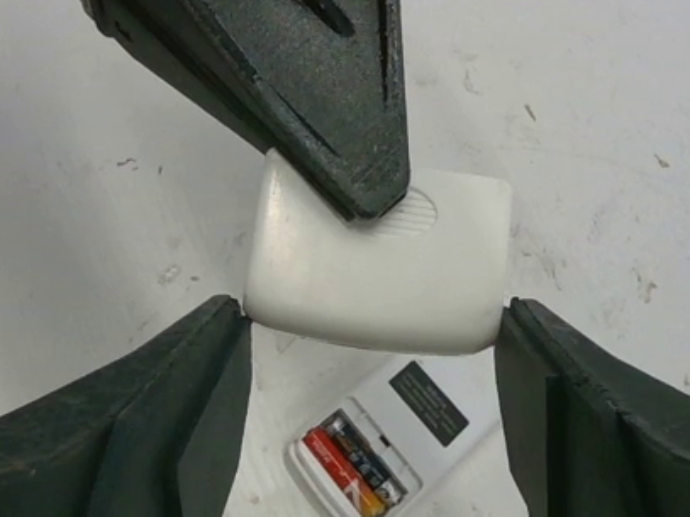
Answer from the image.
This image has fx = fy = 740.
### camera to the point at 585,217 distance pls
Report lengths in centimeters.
Somewhere near 41.8 cm.

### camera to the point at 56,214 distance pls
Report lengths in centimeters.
Somewhere near 33.9 cm.

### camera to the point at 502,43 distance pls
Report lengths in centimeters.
Somewhere near 46.5 cm.

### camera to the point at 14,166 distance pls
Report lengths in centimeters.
Somewhere near 34.4 cm.

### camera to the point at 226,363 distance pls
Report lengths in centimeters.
Somewhere near 13.3 cm.

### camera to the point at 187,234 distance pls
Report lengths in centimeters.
Somewhere near 35.0 cm.

